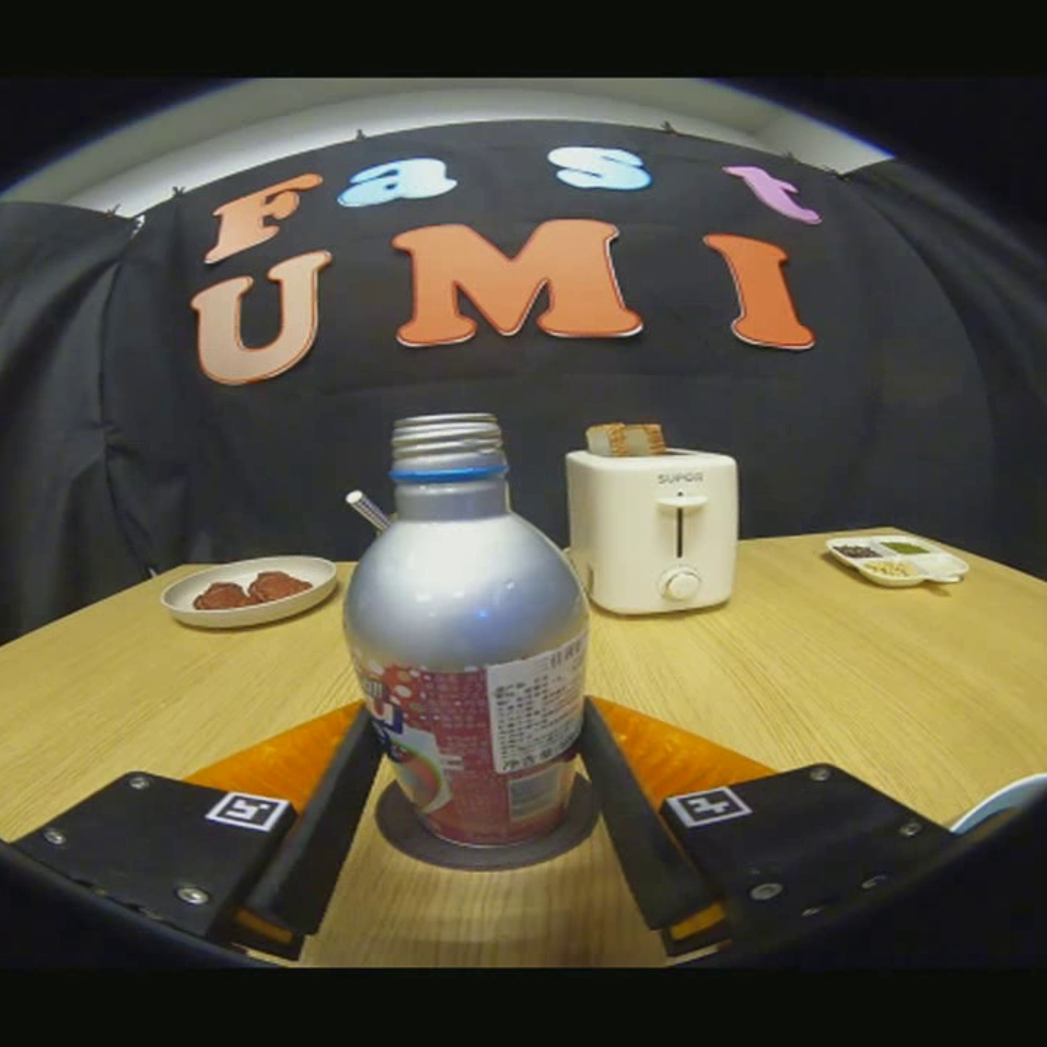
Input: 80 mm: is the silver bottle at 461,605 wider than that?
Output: no
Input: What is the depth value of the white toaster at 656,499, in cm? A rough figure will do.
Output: 39 cm
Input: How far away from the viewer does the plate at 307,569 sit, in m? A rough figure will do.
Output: 0.63 m
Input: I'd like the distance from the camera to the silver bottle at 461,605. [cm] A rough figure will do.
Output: 11 cm
